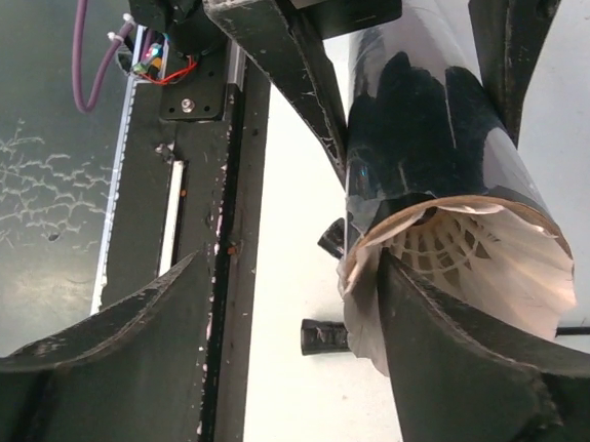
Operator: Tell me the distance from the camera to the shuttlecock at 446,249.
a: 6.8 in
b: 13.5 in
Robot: a
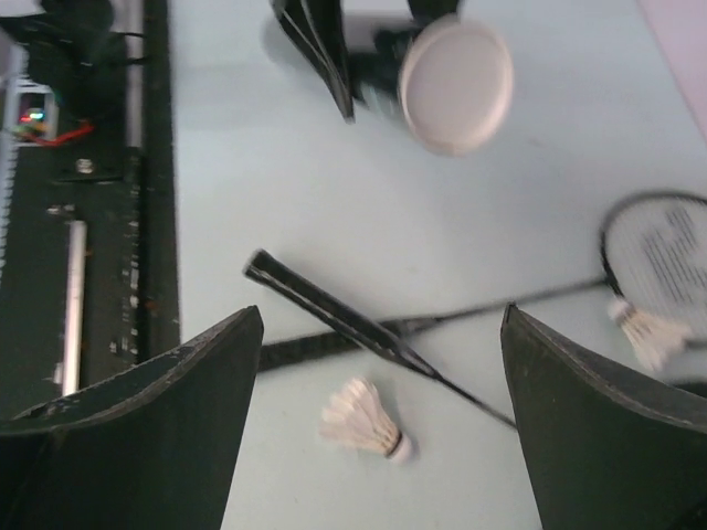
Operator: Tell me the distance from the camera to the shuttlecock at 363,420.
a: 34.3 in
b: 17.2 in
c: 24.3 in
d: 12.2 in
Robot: b
